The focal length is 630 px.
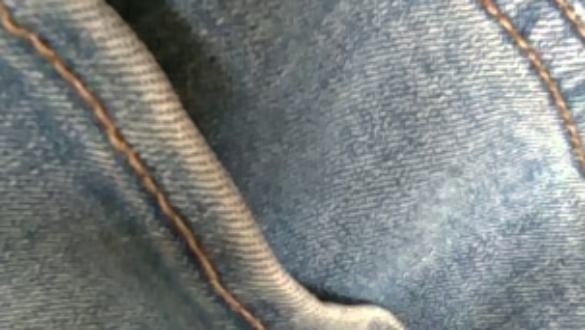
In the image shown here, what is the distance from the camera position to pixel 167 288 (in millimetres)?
89

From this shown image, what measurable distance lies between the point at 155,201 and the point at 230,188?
1.0 centimetres

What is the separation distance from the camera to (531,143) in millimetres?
88

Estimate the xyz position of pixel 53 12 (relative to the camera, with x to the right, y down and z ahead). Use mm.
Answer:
(-30, -19, 82)

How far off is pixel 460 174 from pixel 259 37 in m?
0.034

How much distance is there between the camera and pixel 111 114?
0.084m

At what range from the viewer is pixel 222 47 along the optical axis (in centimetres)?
8.6

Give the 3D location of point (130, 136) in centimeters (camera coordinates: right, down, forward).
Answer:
(-2.1, -0.4, 8.4)

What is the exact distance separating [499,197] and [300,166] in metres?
0.029

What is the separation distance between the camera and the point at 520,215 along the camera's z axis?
0.292 ft

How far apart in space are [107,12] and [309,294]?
46 mm

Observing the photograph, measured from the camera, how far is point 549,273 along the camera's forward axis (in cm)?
9.0

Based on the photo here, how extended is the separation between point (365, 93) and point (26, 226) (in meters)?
0.049

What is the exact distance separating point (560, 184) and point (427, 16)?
1.22 inches

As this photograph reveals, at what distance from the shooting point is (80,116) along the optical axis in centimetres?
8.4

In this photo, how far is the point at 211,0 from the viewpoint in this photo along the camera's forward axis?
0.278 ft

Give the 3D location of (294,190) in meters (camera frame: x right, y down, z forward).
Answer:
(0.000, 0.004, 0.090)

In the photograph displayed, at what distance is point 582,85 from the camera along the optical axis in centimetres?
8.6
